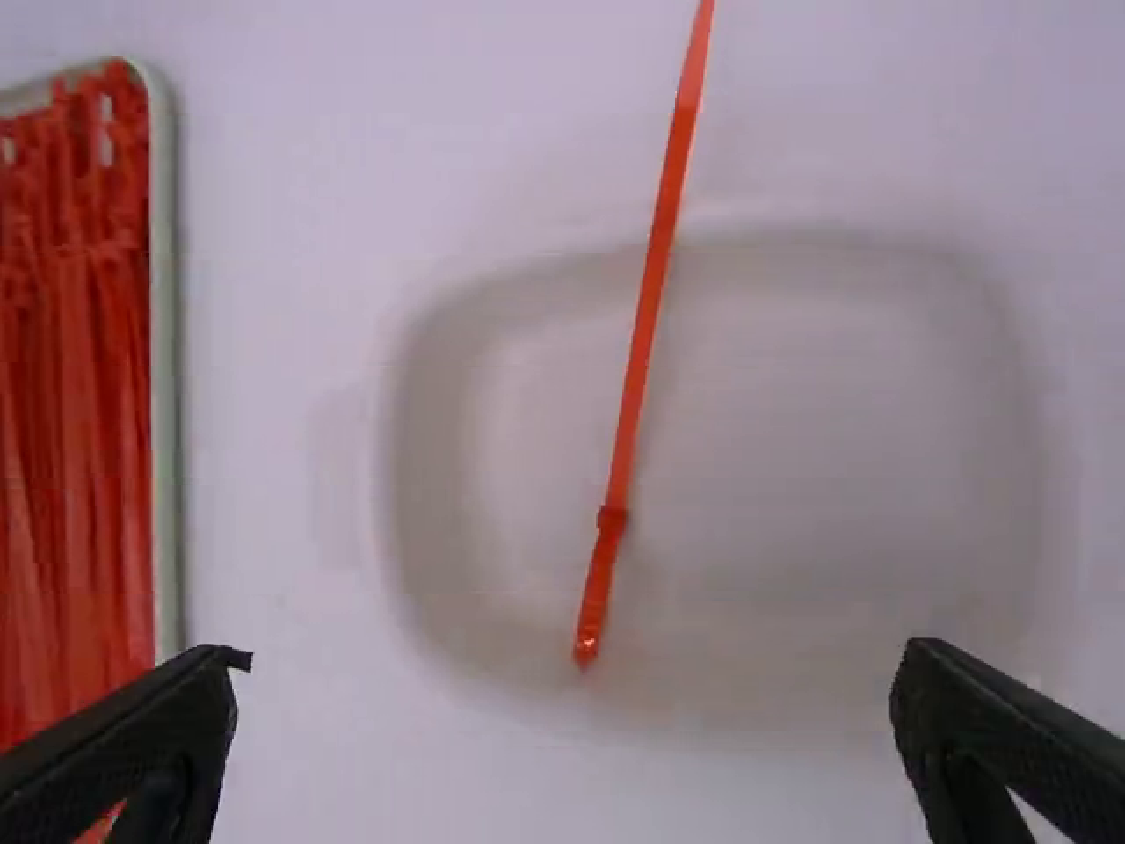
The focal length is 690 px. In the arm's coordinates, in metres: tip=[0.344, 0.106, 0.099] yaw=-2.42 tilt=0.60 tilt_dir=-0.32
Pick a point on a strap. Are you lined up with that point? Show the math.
Strap: pixel (616, 510)
Spot straight below the gripper: (710, 561)
Error right in the image ≈ -0.030 m
Error up in the image ≈ 0.016 m
Image right, in the arm's axes = (cos(yaw), sin(yaw)) = (cos(-2.42), sin(-2.42)) = (-0.751, -0.661)
Image up, in the arm's axes = (-sin(yaw), cos(yaw)) = (0.661, -0.751)
Move = error right * image right + error up * image up = -0.030 * (-0.751, -0.661) + 0.016 * (0.661, -0.751) = (0.033, 0.008) m
New position = tip + move = (0.344, 0.106) + (0.033, 0.008) = (0.377, 0.114) m
Distance to move = sqrt(0.033^2 + 0.008^2) = 0.034 m
Lined up (within 0.02 m)? 0.034 >= 0.02, so no
